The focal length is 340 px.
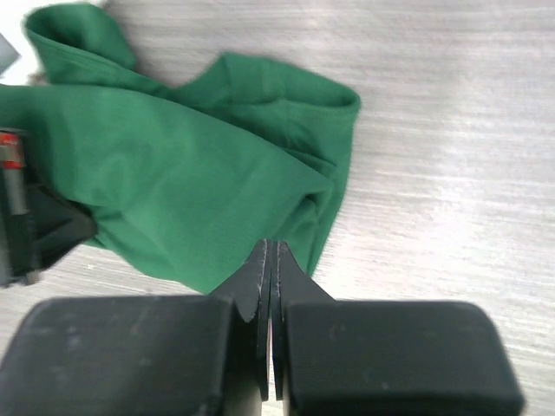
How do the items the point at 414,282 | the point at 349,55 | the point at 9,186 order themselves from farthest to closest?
the point at 414,282, the point at 349,55, the point at 9,186

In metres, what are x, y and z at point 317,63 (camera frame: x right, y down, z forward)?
(0.028, -0.102, 0.239)

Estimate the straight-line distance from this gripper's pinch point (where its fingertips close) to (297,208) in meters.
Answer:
0.09

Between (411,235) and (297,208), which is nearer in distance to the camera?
(297,208)

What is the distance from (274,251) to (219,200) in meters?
0.10

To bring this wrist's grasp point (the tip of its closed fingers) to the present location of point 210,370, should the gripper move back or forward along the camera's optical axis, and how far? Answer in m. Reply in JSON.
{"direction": "back", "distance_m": 0.116}

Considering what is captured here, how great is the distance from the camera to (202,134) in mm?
219

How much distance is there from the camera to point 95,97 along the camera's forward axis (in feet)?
0.76

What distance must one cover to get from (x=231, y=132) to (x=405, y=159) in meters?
0.12

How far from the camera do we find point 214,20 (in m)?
0.25

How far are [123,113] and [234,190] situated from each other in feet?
0.31

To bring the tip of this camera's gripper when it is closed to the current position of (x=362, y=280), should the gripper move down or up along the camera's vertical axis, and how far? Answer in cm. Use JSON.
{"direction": "down", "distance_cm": 4.0}

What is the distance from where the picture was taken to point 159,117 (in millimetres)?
223

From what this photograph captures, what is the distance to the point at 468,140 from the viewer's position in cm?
22.8

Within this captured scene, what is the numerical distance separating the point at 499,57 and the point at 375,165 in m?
0.10

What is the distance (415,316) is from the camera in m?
0.03

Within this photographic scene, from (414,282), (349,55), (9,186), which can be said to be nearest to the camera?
(9,186)

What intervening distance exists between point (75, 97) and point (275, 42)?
145 millimetres

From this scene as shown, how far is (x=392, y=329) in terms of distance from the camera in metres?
0.03

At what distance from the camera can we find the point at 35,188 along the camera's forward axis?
0.761 feet

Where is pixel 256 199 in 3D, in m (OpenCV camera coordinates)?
(-0.014, -0.005, 0.219)

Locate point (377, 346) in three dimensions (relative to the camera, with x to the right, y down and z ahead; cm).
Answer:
(0.9, 1.3, 3.2)

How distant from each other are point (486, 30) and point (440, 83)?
3.9cm

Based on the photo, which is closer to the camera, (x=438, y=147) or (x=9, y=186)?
(x=9, y=186)

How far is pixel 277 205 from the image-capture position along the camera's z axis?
218mm

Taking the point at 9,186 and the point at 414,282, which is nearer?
the point at 9,186

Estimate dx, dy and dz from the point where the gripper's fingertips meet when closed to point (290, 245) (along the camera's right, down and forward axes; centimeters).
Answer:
(1.1, 0.9, 8.9)
